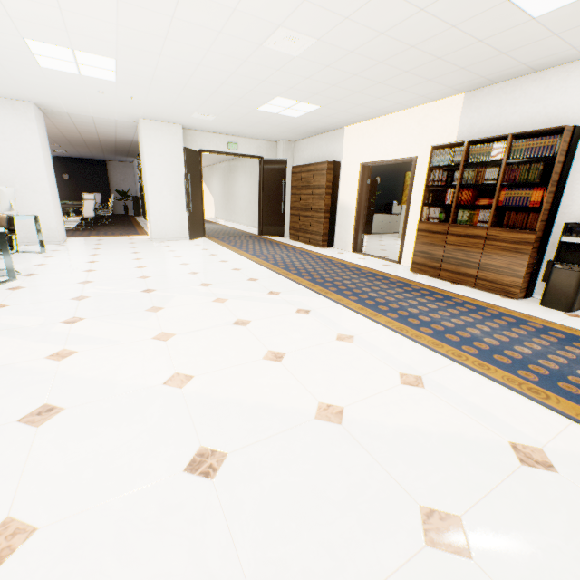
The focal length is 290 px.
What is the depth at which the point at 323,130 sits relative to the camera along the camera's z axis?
24.9ft

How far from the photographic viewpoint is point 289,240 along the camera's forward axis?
30.1 ft

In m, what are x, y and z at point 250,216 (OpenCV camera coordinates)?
(-1.77, -3.31, 13.02)

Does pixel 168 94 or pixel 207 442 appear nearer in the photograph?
pixel 207 442

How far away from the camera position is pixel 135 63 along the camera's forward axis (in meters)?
4.14

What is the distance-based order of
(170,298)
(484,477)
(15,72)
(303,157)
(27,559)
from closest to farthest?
(27,559)
(484,477)
(170,298)
(15,72)
(303,157)

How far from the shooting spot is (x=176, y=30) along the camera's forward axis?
128 inches

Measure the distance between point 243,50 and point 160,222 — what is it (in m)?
5.42

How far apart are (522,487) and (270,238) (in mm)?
8553

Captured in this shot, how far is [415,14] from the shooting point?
282 cm

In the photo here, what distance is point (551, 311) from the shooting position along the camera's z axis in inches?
146

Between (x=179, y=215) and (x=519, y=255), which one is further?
(x=179, y=215)

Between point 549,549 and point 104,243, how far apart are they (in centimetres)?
876

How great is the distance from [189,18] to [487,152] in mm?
4202

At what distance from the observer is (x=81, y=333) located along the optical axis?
2639mm

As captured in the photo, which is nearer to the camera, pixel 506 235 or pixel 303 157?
pixel 506 235

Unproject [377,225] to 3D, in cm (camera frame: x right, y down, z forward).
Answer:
(360, -266, 1192)

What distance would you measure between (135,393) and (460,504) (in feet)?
6.13

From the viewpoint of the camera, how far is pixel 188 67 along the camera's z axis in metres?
4.19

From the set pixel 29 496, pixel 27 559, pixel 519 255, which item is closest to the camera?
pixel 27 559

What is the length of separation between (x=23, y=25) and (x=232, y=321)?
4.12 m

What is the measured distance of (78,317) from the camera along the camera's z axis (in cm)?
298

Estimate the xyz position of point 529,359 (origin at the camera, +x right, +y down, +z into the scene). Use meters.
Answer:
(2.05, 0.59, 2.48)
